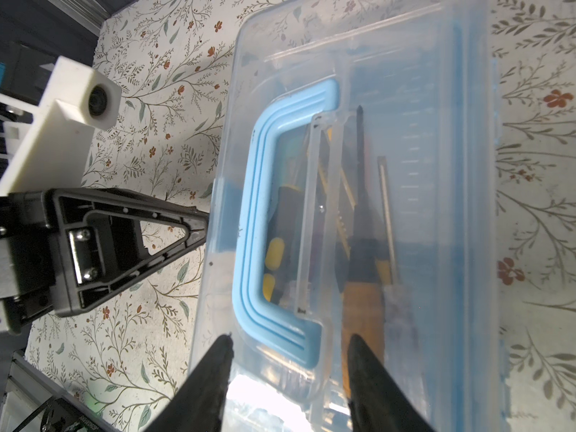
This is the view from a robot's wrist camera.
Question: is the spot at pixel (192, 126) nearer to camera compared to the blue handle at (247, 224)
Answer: No.

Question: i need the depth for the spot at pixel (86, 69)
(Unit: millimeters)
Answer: Approximately 142 millimetres.

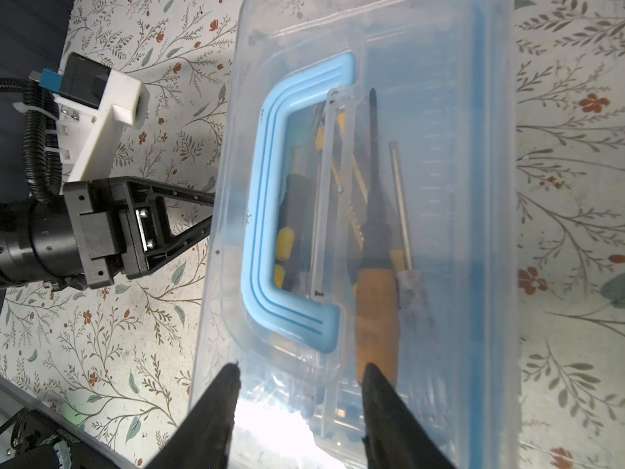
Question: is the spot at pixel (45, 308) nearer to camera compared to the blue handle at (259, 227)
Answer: No.

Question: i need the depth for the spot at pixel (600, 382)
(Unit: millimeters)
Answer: Approximately 176 millimetres.

